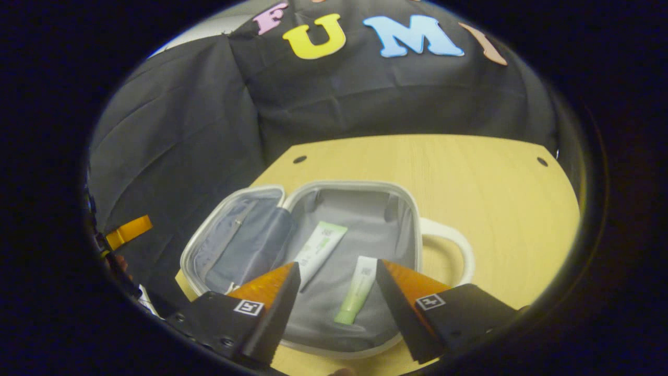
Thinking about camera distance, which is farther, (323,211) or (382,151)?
(382,151)

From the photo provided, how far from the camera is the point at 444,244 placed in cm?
20.4

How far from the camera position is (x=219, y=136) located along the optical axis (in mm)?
693

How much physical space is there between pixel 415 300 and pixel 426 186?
0.30 m

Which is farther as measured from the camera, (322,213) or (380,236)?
(322,213)

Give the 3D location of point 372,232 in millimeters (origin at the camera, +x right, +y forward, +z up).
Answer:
(60, 256, -73)

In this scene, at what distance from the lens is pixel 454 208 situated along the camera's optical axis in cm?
24.0

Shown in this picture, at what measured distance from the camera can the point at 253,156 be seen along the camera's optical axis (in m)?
0.91

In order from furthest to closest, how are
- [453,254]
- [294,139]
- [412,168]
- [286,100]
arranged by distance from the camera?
1. [294,139]
2. [286,100]
3. [412,168]
4. [453,254]

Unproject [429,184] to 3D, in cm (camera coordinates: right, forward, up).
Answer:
(19.7, 30.9, 2.1)

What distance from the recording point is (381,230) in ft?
0.84

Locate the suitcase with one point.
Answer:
[413,209]

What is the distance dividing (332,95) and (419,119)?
1.258ft

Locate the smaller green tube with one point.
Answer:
(358, 290)

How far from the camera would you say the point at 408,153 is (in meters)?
0.43

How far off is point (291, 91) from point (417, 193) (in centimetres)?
76.7

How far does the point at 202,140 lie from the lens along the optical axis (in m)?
0.62

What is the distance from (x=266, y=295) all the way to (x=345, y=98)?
2.422ft

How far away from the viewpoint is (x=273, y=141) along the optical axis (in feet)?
3.01
